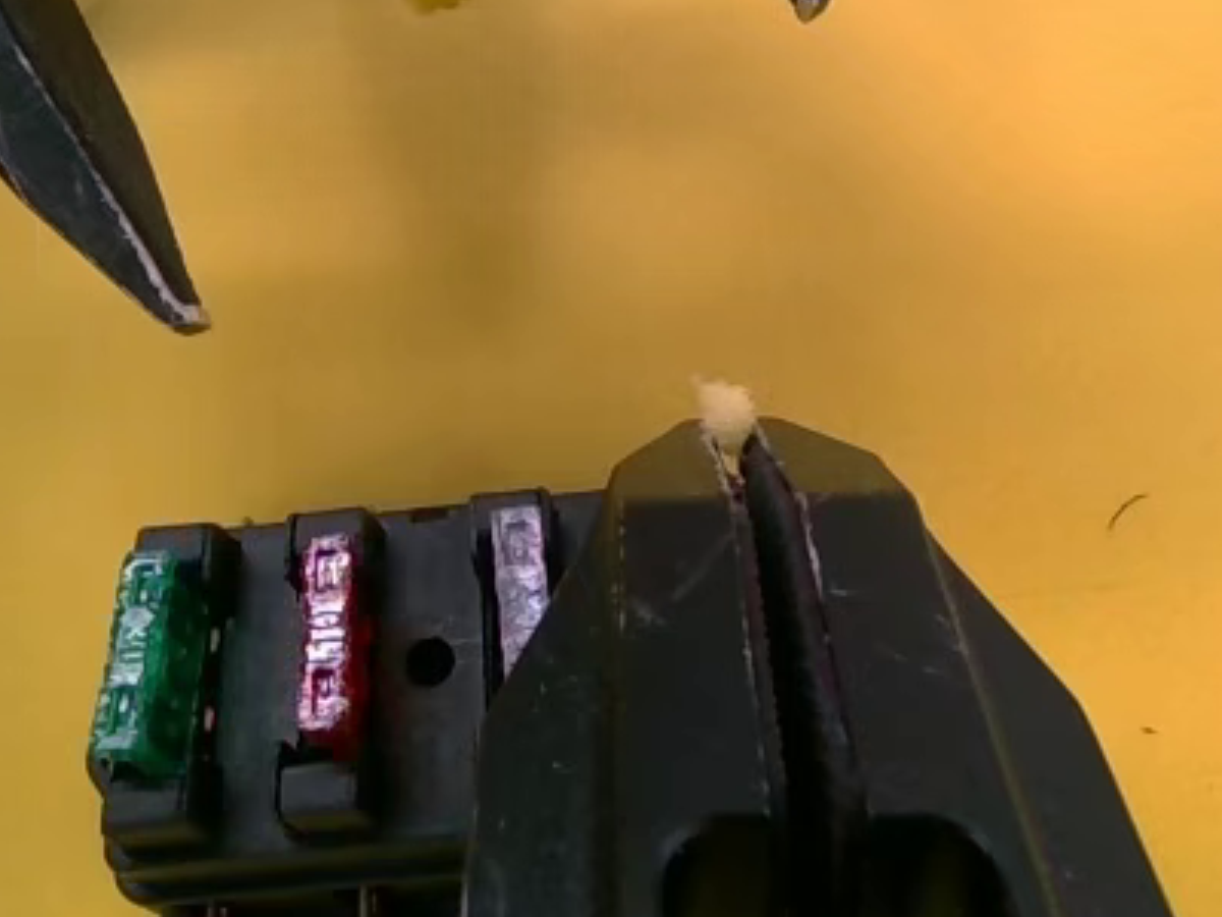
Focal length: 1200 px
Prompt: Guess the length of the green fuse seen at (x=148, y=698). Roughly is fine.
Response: 2 cm

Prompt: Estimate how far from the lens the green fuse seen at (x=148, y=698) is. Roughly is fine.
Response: 11 cm

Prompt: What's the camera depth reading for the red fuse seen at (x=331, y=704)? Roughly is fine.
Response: 11 cm

